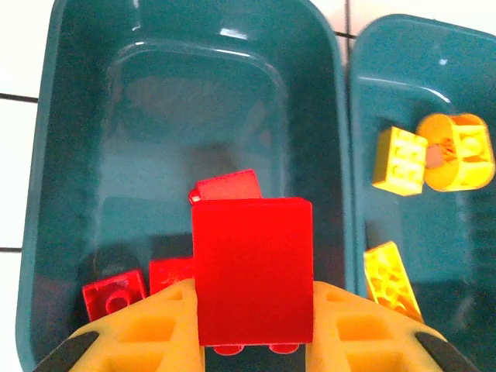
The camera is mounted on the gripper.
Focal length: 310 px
What forward distance along the gripper's axis separates the fingertips from the yellow bricks? -> 160 millimeters
I want to know how far the red brick is from the camera. -> 71 millimeters
How far is the red brick displaced vertically from the end effector's aim, in the end effector frame? -> up 24 millimeters
Is the yellow bricks left or right of the gripper, and by how much? -> right 120 millimeters
